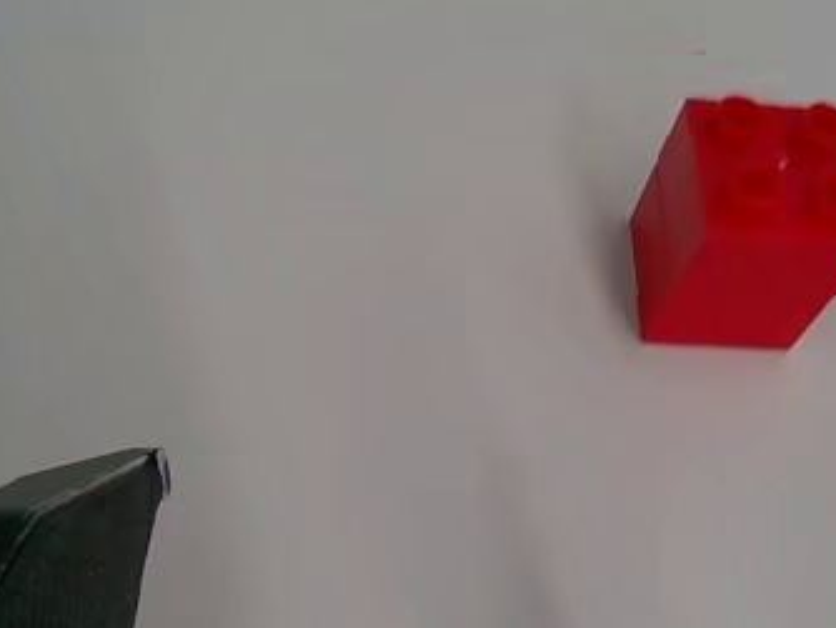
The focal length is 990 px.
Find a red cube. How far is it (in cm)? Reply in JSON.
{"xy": [754, 221], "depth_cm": 16.6}
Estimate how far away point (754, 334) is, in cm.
18.9
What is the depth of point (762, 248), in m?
0.167
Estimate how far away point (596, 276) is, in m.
0.199
